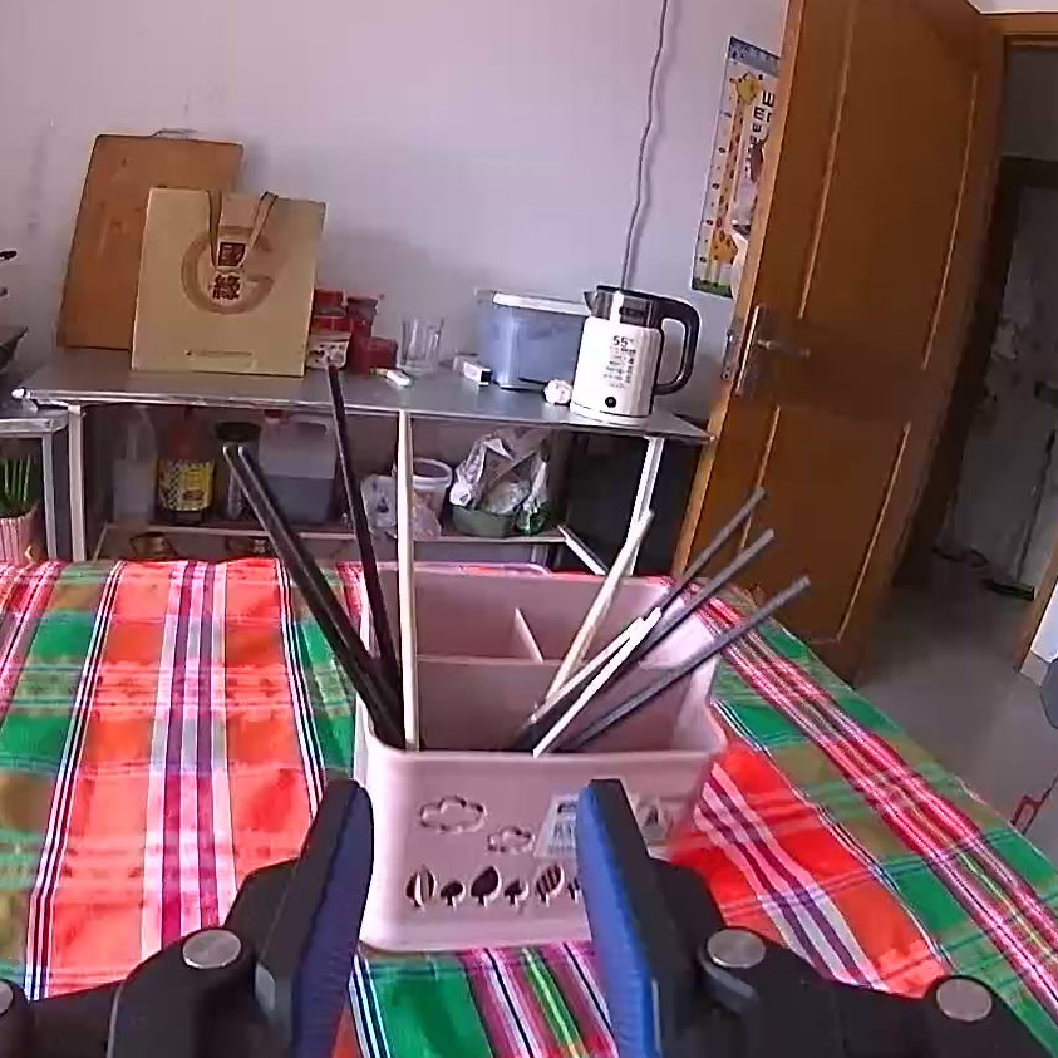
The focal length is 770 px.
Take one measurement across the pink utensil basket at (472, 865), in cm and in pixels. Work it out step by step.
True size ≈ 17.3 cm
Opposite edges: (540, 574), (540, 944)
Size in the image = 944 - 574 = 370 px
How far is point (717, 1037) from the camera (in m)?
0.069
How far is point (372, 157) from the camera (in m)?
1.397
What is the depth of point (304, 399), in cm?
116.9
